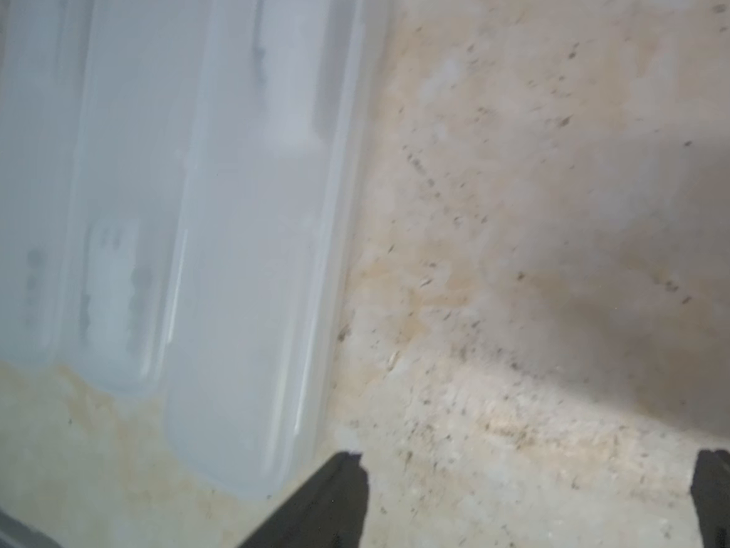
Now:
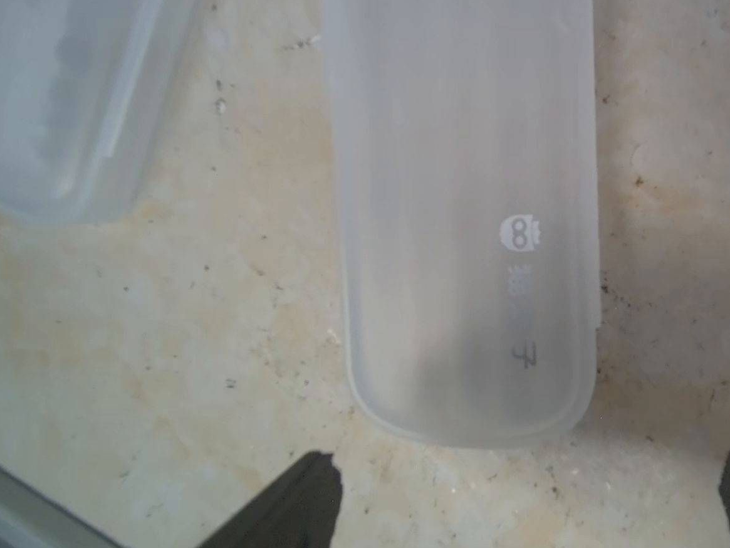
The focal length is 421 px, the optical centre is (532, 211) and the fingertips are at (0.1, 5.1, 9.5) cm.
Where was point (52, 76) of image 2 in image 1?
[130, 296]
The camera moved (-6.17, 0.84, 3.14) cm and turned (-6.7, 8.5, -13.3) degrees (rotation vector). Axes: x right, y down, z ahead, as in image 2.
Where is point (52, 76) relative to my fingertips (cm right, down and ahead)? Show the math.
In image 1: (130, 296)
Lens distortion: small
With the camera's turn undone = (130, 296) rotated by (6.7, -8.5, 13.3) degrees = (-13, 138)
Parallax in x = -13 − 52 = -65 px
Pixels from centre = -13 − 532 = -545 px
Depth = (focal length × move right − pixels from centre × move ahead) / parallax = (421 × (-6.17) − (-545) × 3.14) / (-65) = (-2597.57 − (-1711.3)) / (-65) = -886.27 / (-65) = 13.6 cm
Right of the camera ≈ -15.5 cm
Down from the camera ≈ -4.1 cm
From the fingertips = (right, down, depth) − fingertips = (-15.5, -4.1, 13.6) − (0.1, 5.1, 9.5) = (-15.6, -9.2, 4.1) cm
Would closing now pinch that exact spot? no
